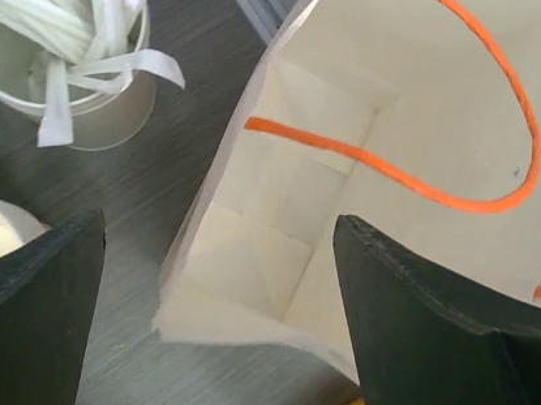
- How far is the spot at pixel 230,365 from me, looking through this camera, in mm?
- Roughly 428 millimetres
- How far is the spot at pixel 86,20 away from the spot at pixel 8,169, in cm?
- Roughly 16.0 centimetres
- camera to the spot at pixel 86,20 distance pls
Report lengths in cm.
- Roughly 31.3 centimetres
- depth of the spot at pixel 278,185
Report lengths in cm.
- Roughly 44.3 centimetres
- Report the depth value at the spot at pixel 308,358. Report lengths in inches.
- Roughly 17.4 inches
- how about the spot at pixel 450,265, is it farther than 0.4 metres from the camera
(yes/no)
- No
